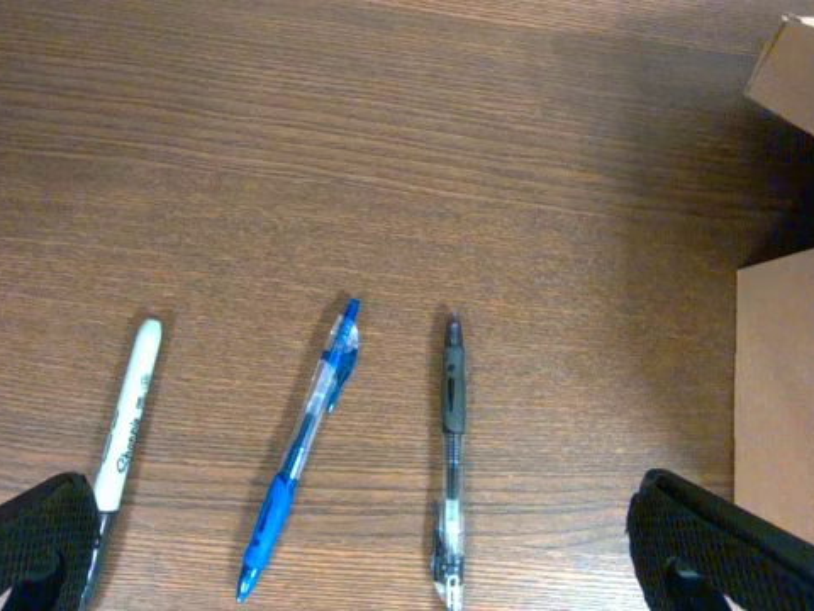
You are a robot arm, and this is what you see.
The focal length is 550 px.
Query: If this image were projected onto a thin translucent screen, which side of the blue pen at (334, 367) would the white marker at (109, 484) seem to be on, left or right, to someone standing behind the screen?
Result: right
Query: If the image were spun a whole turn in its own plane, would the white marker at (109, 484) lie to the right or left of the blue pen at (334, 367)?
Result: left
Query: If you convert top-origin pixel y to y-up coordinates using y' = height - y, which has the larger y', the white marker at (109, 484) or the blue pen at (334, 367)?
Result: the blue pen
